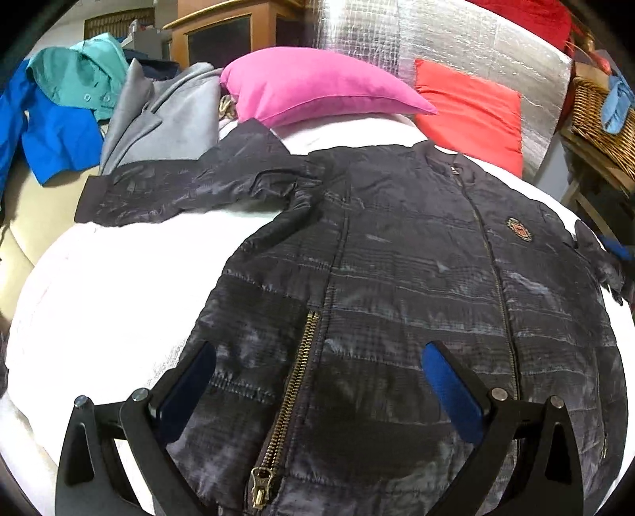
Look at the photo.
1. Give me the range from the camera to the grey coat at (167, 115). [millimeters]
Roughly 365mm.
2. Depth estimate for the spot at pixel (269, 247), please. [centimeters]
Looks like 20.9cm.
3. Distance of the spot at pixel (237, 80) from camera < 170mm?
No.
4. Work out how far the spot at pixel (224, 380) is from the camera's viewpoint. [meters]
It's about 0.133m away.
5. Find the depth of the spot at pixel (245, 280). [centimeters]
About 18.0cm.
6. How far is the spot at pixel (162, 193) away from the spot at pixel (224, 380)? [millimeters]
Estimated: 297mm.
